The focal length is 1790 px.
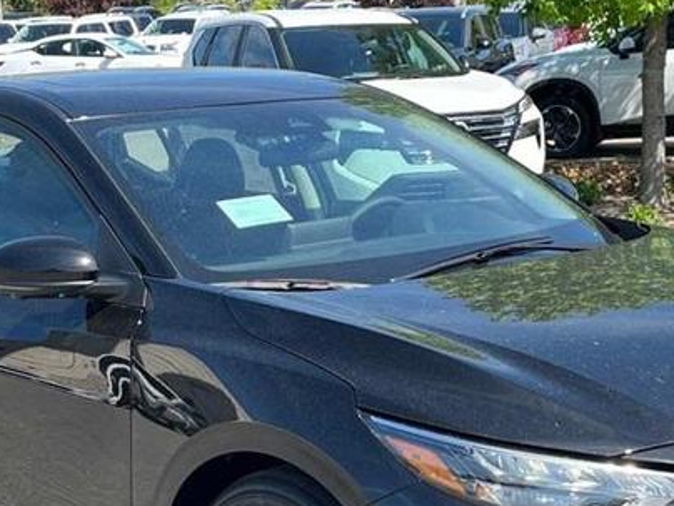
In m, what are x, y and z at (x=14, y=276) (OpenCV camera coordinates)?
(-0.81, 0.06, 4.52)

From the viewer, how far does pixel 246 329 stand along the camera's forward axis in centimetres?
432

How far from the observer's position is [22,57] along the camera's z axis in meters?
35.6

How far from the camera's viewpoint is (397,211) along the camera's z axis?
16.7ft

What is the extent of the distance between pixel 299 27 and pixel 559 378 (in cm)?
1215

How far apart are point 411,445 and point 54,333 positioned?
4.13 feet

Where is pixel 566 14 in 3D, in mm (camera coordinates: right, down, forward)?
(1945, -2016, 15375)

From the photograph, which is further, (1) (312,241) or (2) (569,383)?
(1) (312,241)

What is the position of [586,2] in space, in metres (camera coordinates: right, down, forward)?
(2.10, -2.10, 15.28)

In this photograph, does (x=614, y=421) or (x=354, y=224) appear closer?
(x=614, y=421)

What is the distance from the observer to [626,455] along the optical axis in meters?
3.74

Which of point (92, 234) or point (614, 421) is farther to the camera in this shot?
point (92, 234)

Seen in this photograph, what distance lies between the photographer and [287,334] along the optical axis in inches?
167

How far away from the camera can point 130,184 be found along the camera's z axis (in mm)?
4823

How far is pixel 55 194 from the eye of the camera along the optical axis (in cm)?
495

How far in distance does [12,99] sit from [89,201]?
58 cm

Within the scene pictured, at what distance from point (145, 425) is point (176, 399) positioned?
5.1 inches

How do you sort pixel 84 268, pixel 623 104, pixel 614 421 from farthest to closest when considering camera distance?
pixel 623 104
pixel 84 268
pixel 614 421

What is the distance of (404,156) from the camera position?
542 centimetres

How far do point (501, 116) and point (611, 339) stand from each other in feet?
35.4

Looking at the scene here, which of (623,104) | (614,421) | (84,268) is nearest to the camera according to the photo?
(614,421)

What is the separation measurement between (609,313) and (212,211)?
1.13 meters

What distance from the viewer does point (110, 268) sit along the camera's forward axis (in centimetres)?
466
